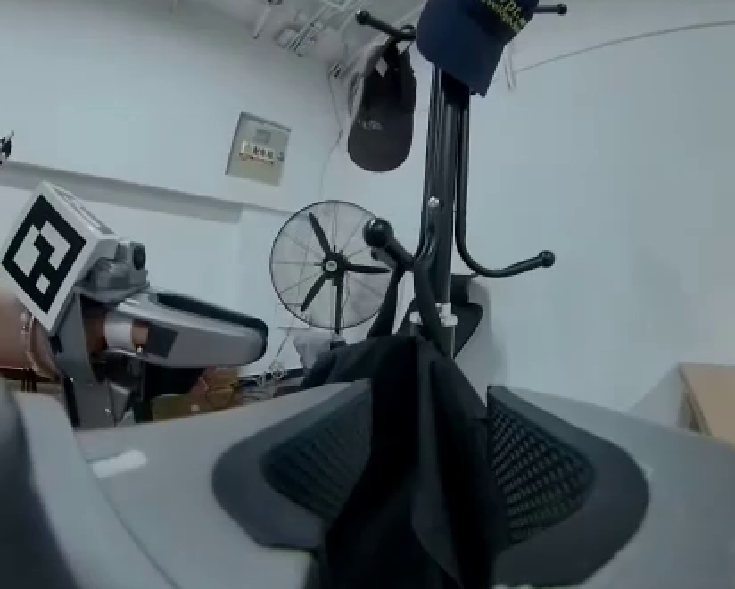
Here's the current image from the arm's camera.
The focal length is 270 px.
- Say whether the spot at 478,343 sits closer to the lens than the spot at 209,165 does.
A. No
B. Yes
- B
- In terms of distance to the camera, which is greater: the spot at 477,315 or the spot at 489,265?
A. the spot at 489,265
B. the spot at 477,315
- A
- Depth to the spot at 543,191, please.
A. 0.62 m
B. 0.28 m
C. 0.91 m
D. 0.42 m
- C
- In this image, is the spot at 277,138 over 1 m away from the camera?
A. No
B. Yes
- B
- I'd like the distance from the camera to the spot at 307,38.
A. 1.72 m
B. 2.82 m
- A
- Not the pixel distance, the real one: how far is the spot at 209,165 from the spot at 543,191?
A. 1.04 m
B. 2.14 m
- B
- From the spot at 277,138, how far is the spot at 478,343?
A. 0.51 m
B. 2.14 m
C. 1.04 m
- B
